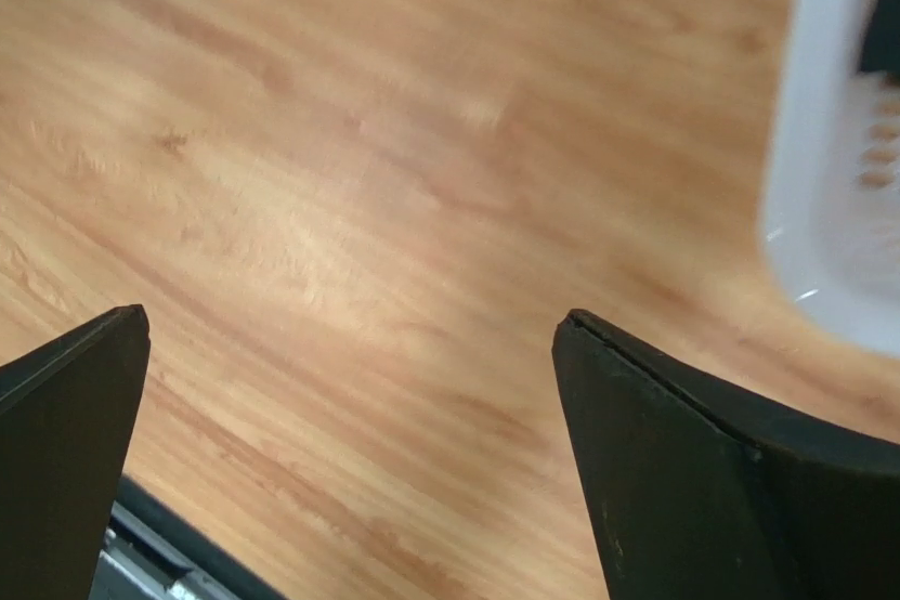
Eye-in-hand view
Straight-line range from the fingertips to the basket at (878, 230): 10.0in.
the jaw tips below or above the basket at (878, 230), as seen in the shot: Below.
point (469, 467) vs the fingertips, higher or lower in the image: Lower.
